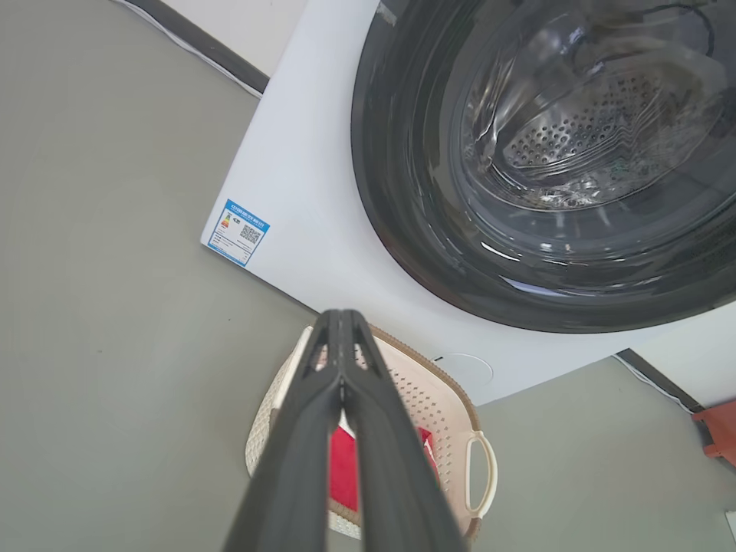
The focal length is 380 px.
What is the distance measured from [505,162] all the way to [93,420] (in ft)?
1.882

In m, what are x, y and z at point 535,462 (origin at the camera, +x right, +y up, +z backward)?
(0.382, -0.427, -0.846)

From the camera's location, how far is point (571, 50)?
14.83 inches

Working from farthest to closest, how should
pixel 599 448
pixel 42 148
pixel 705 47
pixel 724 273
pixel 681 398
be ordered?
pixel 681 398 > pixel 599 448 > pixel 42 148 > pixel 724 273 > pixel 705 47

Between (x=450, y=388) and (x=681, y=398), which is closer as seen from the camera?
(x=450, y=388)

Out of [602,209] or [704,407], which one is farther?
[704,407]

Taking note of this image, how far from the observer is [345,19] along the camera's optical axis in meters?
0.374

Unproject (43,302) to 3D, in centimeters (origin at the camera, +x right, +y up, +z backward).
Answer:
(-40.5, -3.2, -43.3)

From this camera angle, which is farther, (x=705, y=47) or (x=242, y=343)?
(x=242, y=343)

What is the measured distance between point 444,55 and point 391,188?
5.67 inches

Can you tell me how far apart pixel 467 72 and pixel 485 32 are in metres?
0.038

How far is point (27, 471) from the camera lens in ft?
1.111

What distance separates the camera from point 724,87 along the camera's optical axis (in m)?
0.353

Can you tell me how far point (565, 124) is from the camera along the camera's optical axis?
432 mm

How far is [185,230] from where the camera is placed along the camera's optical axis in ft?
2.038

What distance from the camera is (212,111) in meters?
0.846

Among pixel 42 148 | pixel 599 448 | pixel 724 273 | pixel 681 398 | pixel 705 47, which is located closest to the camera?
pixel 705 47

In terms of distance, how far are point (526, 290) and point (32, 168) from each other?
73.6 cm

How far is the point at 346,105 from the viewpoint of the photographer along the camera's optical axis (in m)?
0.425

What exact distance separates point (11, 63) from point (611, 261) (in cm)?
98.6

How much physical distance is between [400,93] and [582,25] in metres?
0.175

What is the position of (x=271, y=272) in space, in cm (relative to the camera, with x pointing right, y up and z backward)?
(-16.1, 0.6, -60.9)

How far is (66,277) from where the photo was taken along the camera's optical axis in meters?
0.466
